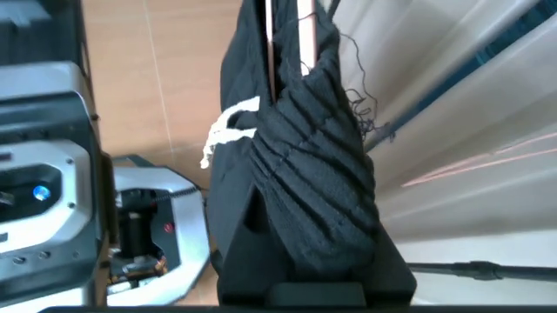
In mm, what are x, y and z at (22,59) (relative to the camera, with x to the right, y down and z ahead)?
(-359, -138, 390)

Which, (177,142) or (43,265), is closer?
(43,265)

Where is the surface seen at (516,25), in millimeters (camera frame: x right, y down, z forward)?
(461, -253, 532)

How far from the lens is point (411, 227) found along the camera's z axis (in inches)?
41.05

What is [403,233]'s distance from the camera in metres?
1.099

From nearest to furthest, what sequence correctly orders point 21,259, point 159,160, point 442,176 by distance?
point 21,259 → point 442,176 → point 159,160

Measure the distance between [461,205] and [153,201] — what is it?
0.960 m

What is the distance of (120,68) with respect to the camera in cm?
137.4

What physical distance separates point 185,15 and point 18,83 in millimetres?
1378

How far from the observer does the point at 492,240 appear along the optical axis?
0.724 m

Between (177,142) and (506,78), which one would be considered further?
(177,142)

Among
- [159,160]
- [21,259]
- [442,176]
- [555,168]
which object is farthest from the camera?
[159,160]

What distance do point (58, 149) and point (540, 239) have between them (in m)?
0.907

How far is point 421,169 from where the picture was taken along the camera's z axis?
0.889m

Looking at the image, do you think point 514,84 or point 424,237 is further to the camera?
point 424,237

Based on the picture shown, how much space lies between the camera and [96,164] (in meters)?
0.392

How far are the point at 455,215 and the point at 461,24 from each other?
20.28 inches

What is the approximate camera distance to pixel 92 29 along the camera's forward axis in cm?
141.8

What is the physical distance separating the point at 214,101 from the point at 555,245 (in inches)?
51.40

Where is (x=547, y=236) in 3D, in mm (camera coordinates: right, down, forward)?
(567, 167, 579)

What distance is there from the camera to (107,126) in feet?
4.150

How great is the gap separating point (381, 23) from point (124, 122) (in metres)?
1.141

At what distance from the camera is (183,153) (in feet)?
4.231
